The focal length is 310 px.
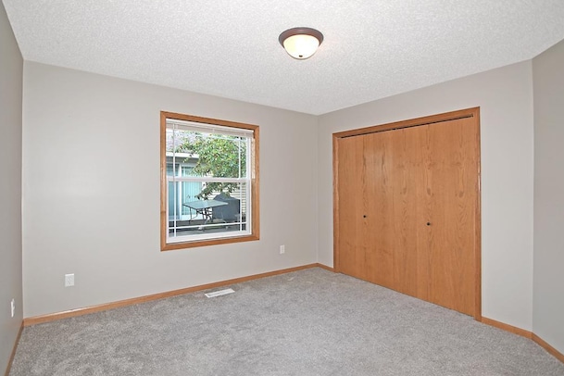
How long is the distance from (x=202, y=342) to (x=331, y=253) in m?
2.62

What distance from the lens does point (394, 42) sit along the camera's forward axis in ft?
8.12

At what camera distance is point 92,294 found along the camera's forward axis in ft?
10.3

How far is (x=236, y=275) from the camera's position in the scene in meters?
4.15

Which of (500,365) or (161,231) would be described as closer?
(500,365)

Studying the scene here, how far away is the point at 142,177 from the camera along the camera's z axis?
3.45 m

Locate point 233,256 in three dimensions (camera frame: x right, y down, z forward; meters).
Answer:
(-0.64, 0.90, 4.14)

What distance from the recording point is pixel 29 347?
95.4 inches

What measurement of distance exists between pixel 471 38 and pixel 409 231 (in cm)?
214

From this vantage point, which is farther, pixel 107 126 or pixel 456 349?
pixel 107 126

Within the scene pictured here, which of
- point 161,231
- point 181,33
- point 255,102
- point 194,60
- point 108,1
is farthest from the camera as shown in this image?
point 255,102

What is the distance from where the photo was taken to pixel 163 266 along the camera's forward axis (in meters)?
3.58

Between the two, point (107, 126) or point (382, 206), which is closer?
point (107, 126)

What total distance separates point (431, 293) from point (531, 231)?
122 centimetres

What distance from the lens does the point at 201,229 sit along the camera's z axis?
4084 millimetres

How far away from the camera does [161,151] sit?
3.57 meters

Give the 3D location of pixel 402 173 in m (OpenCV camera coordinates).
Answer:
(1.46, -0.17, 3.80)

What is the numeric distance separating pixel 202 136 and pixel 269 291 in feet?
6.95

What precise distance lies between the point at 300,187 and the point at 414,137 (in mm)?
1793

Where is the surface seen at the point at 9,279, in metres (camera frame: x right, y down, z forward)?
(-1.95, 0.65, 2.24)

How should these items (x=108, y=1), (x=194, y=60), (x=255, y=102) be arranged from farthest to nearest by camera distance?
(x=255, y=102) → (x=194, y=60) → (x=108, y=1)

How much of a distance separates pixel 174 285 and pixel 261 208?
1.49 meters

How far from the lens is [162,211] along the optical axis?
11.7 ft
